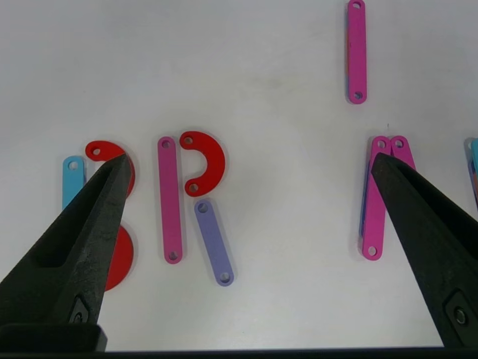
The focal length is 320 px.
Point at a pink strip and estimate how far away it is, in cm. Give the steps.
Position in the image: (167, 160)
Edge pixels: (166, 136), (173, 263)
Size in pixels = sqrt((173 - 166)^2 + (263 - 136)^2) = 127 px
True size ≈ 13.0 cm
Depth = focal length * true size / size in pixels = 320 * 13.0 / 127 = 32.8 cm
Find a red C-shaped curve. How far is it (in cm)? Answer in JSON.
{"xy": [196, 141], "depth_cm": 34.0}
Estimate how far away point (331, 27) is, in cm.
38.0
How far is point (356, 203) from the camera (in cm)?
33.8
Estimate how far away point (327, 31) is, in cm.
37.9
